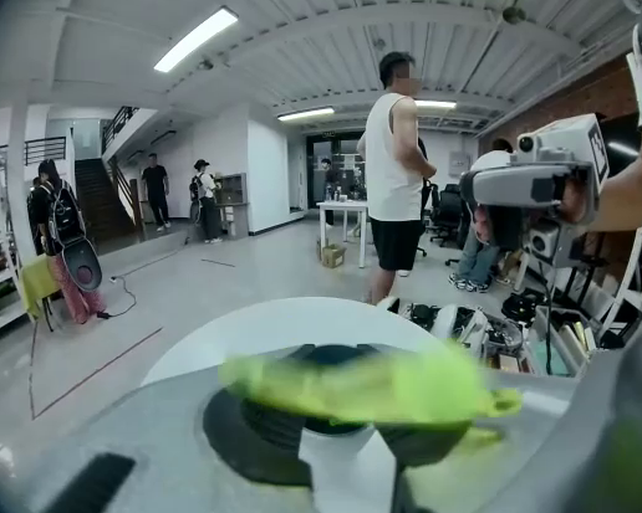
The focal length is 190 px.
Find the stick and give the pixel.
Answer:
(362, 386)

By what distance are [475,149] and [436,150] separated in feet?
3.823

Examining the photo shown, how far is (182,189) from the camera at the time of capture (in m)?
4.096

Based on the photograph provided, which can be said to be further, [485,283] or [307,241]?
[307,241]

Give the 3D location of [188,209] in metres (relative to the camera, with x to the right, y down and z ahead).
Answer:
(-3.386, -1.185, 4.244)

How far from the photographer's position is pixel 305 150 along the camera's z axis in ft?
16.766

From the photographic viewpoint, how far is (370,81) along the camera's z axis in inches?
97.59

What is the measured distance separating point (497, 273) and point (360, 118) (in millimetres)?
4606

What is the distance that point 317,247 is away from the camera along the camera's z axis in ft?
9.588

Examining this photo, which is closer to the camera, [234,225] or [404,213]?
[404,213]

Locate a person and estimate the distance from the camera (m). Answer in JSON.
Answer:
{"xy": [396, 177], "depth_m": 0.822}

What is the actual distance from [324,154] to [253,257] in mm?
3995

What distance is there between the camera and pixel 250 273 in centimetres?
221.8

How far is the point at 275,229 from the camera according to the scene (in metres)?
4.336

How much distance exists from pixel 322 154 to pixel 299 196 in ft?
4.713

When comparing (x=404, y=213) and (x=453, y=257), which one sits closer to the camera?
(x=404, y=213)

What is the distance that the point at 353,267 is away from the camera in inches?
91.04

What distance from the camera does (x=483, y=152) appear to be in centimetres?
333.4

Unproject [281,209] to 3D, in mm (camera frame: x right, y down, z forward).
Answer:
(-1009, -1206, 4711)
